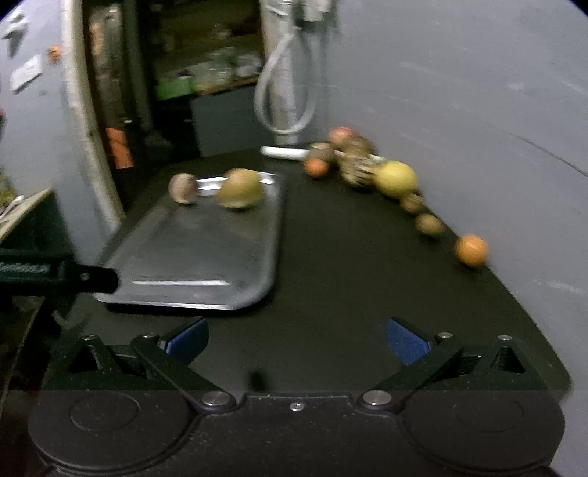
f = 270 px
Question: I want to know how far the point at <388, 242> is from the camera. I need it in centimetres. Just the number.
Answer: 29.8

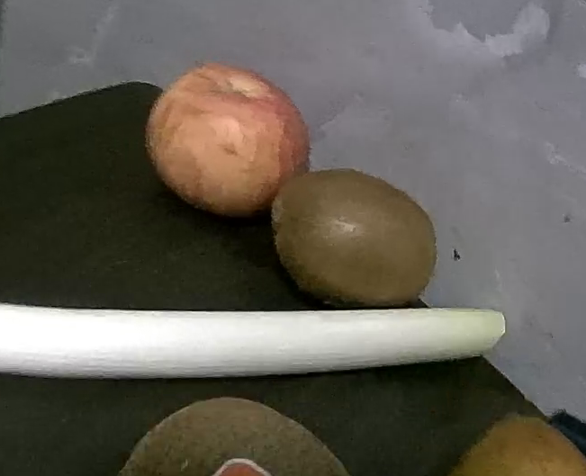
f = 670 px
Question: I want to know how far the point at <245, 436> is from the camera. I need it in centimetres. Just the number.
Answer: 12.3

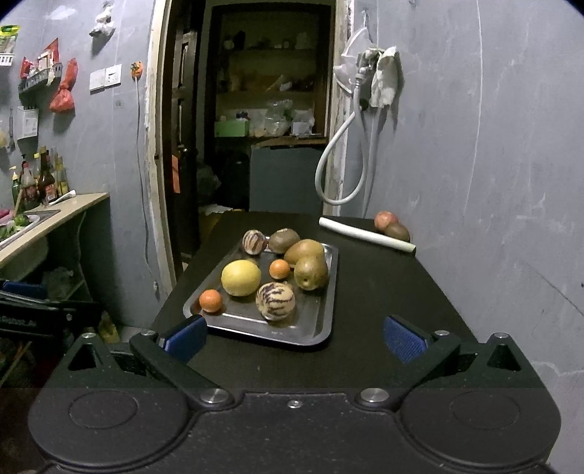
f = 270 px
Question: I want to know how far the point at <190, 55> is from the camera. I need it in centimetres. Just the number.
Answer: 124.4

